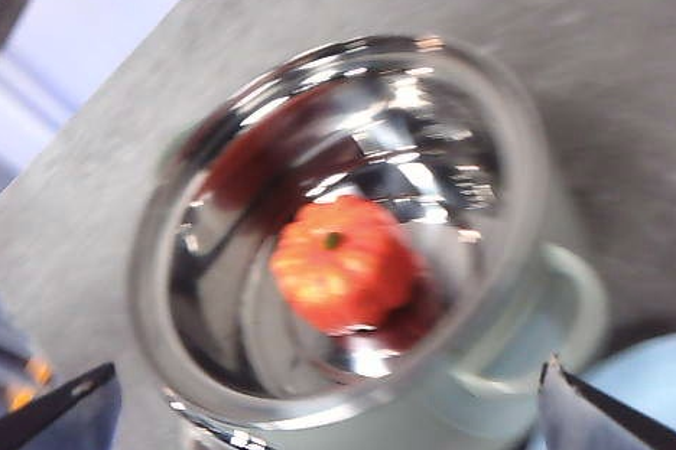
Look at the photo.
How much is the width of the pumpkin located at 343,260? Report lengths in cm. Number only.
7.5
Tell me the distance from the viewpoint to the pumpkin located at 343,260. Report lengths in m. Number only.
0.348
